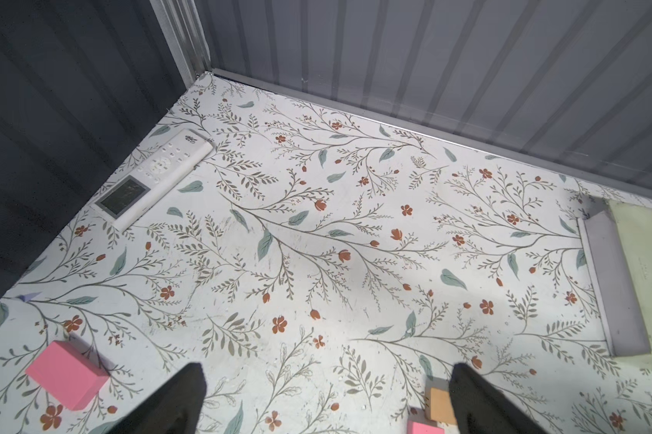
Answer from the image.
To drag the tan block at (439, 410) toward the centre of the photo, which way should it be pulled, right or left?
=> Left.
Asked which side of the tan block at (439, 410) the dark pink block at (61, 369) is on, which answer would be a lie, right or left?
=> Right.
